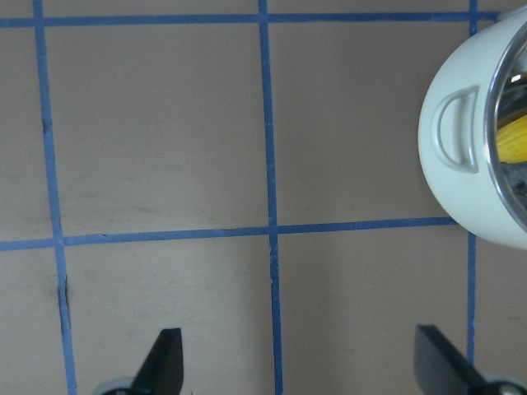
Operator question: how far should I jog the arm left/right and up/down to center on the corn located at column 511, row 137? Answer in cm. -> 23.2 centimetres right and 9.5 centimetres up, roughly.
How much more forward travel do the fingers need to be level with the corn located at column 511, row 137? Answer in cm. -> Approx. 22.7 centimetres.
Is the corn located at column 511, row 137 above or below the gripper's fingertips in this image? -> In the image, the corn located at column 511, row 137 is above the gripper's fingertips.
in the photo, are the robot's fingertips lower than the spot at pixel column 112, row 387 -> No.
